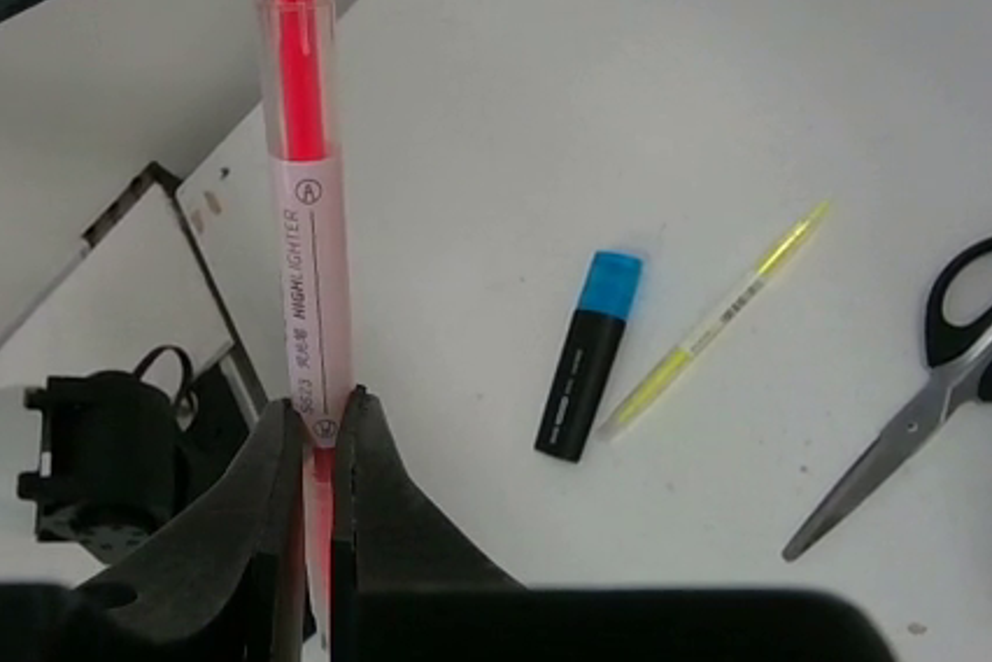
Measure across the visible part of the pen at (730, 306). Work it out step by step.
Real size ≈ 14.3 cm
Endpoints: (605, 434), (827, 208)
Size in the image = sqrt((827 - 605)^2 + (434 - 208)^2) = 317 px
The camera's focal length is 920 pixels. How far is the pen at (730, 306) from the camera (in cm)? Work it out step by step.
Distance from the camera = focal length * real size / size in the image = 920 * 14.3 / 317 = 41.5 cm
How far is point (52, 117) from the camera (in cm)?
68.9
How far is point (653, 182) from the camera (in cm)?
47.2
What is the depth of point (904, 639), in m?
0.336
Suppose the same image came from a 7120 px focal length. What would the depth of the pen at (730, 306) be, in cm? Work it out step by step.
Distance from the camera = focal length * real size / size in the image = 7120 * 14.3 / 317 = 321.2 cm
